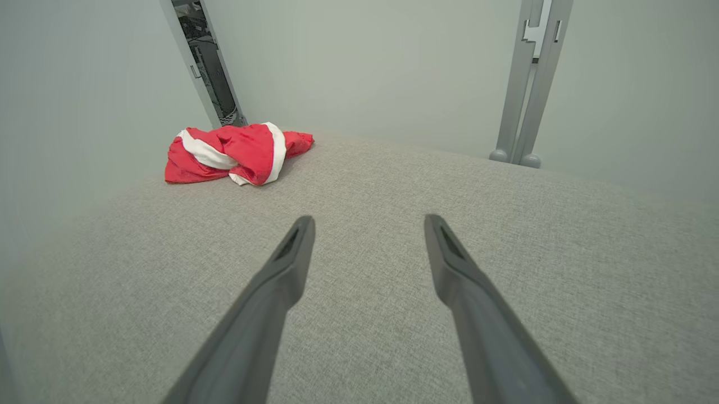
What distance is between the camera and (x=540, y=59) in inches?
20.47

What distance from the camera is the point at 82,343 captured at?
0.23 m

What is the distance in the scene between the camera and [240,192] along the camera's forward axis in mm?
363

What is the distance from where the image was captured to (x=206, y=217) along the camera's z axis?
1.082 feet

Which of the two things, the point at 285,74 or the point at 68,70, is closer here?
the point at 68,70

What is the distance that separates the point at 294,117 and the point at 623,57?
2.864 feet

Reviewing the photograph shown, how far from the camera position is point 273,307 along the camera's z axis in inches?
2.85

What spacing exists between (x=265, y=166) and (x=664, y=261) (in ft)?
1.30

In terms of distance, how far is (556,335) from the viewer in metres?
0.17

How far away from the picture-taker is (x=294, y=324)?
20.6 centimetres

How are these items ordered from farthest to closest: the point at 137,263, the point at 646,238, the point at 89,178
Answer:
the point at 89,178 → the point at 137,263 → the point at 646,238

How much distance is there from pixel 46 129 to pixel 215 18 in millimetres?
630

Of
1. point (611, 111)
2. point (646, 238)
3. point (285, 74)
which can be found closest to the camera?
point (646, 238)

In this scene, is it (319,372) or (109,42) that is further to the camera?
(109,42)

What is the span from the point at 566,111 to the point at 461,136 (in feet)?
0.71

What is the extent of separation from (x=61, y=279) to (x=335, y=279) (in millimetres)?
318

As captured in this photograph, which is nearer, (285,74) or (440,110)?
(440,110)

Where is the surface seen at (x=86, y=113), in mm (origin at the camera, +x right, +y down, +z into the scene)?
(-655, -211, 643)

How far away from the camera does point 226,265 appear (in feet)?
0.86

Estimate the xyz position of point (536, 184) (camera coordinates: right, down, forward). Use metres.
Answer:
(0.202, -0.018, 0.314)

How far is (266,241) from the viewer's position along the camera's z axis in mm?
279

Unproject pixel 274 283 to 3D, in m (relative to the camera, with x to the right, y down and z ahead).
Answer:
(-0.023, 0.023, 0.077)

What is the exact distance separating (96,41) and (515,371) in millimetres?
951
